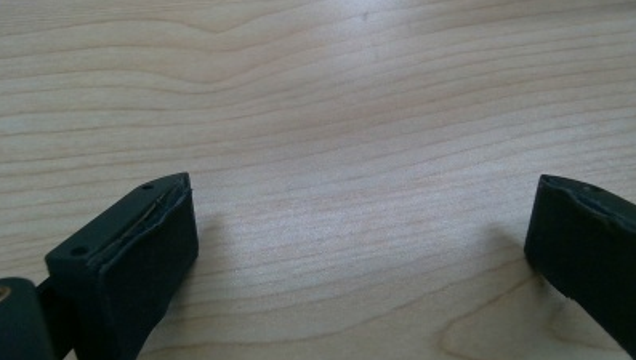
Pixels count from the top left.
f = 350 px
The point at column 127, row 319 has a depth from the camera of 0.063 meters.
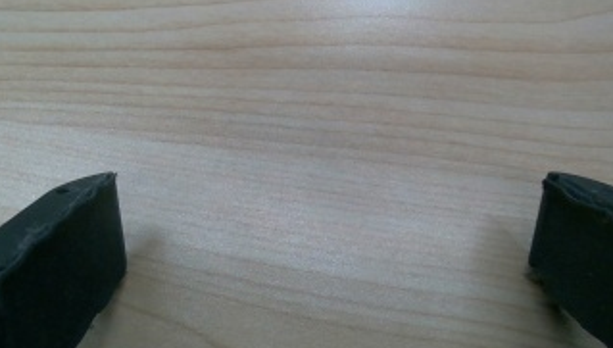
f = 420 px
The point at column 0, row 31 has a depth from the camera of 0.125 meters.
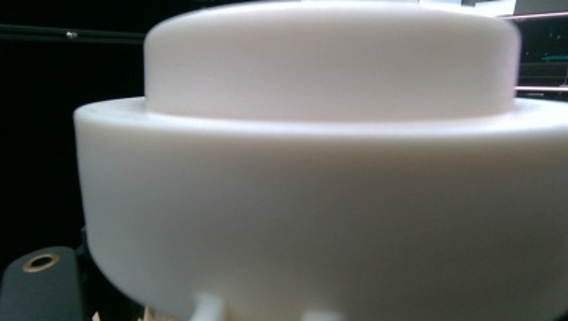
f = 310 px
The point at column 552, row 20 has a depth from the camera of 1.459 meters.
